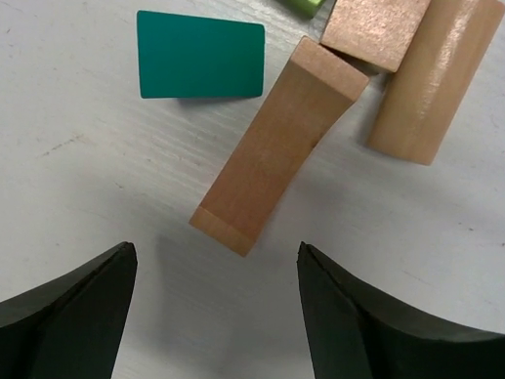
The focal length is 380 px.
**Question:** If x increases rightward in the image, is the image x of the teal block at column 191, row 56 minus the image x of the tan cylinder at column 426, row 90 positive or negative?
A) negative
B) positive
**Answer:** A)

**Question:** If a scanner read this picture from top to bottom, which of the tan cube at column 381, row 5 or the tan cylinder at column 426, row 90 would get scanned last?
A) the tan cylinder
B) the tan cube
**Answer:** A)

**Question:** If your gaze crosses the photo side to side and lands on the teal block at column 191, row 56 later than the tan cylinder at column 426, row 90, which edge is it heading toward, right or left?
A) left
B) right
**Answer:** A)

